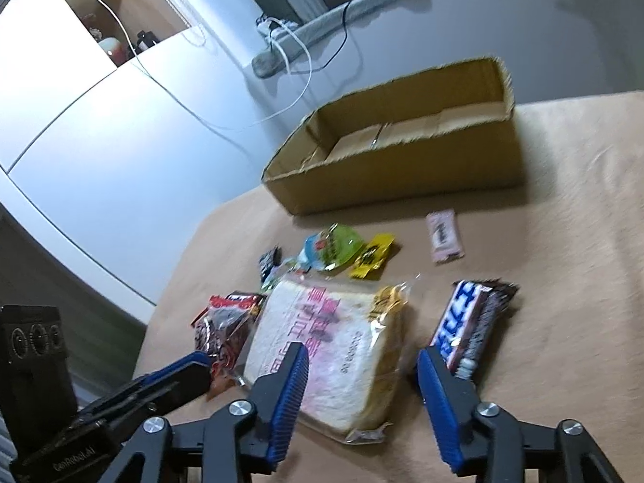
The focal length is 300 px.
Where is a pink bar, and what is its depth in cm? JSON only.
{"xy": [443, 237], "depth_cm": 22.2}
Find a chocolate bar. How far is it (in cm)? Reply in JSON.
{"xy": [474, 324], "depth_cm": 15.3}
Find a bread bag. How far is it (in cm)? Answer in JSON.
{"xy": [330, 353], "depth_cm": 16.5}
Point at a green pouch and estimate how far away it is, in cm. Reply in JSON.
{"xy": [335, 244], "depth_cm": 25.7}
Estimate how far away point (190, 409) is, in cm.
24.7
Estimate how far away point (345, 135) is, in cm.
40.0
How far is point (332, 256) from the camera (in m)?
0.26
